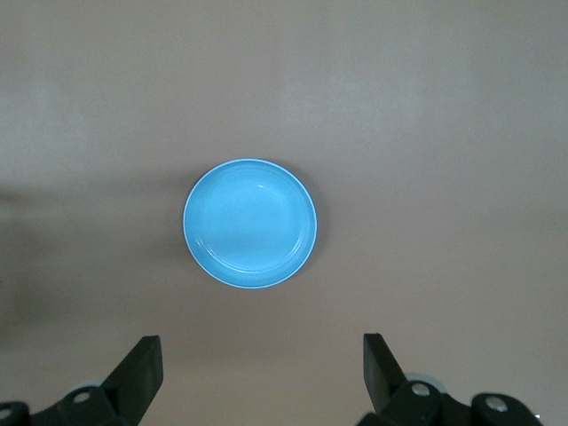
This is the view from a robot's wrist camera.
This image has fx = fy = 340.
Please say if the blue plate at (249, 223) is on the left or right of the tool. Left
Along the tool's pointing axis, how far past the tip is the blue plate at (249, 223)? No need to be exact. About 36 cm
